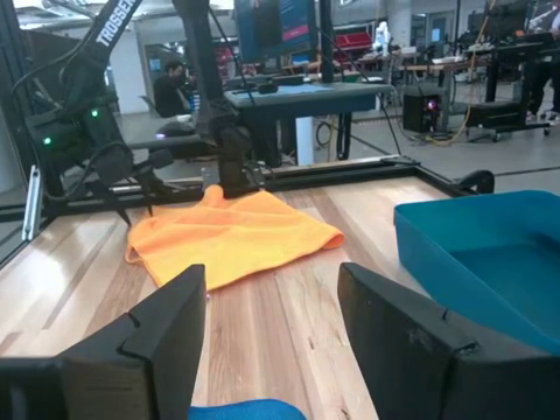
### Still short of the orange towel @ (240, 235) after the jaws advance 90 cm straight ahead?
no

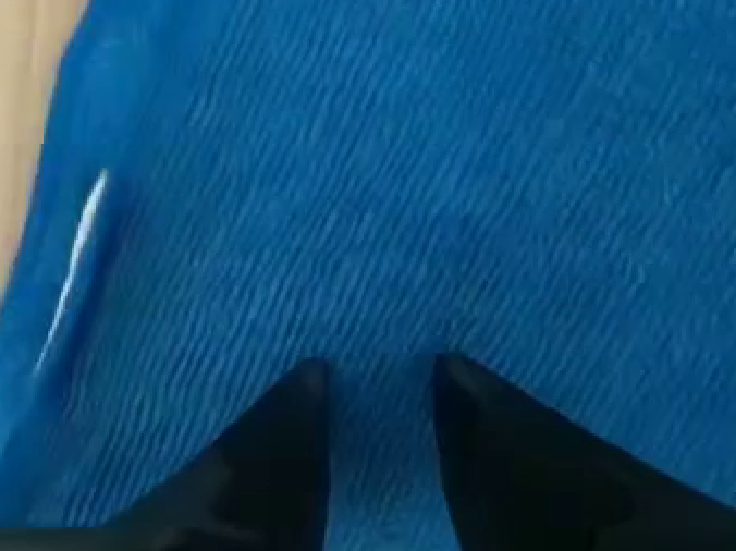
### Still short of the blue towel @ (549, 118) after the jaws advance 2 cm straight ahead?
no

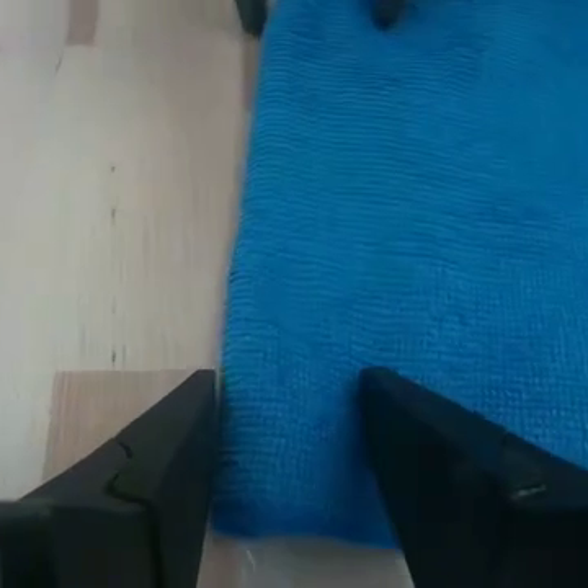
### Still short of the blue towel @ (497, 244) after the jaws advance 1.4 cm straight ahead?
yes

